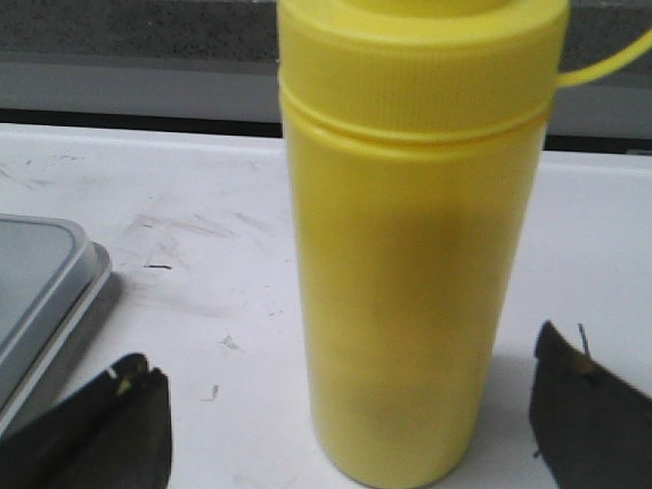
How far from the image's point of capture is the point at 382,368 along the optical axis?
157mm

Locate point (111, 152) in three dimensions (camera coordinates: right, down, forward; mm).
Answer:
(-144, -62, 380)

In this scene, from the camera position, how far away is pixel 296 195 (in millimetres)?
136

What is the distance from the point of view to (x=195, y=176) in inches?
14.00

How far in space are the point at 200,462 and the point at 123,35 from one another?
0.26 meters

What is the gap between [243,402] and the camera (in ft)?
0.75

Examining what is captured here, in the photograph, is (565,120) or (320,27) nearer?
(320,27)

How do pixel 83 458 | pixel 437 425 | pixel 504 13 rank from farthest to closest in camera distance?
1. pixel 437 425
2. pixel 504 13
3. pixel 83 458

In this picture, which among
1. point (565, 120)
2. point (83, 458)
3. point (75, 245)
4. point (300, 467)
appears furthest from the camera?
point (565, 120)

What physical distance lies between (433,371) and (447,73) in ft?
0.29

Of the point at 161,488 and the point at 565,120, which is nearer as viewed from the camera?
the point at 161,488

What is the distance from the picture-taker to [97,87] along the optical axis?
1.269 ft

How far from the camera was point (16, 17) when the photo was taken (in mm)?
351

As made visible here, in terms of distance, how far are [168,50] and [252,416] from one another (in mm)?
239

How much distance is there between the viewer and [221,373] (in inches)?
9.46

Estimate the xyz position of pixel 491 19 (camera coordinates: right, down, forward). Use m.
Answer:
(0.030, -0.041, 0.103)

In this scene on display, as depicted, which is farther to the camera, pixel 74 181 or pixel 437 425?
pixel 74 181

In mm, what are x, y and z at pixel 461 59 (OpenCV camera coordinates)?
(24, -33, 100)

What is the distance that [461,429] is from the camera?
0.19 metres

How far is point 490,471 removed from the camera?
204 mm

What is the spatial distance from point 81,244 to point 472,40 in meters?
0.21

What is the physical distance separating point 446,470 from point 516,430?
0.117 feet

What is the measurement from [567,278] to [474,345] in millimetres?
142
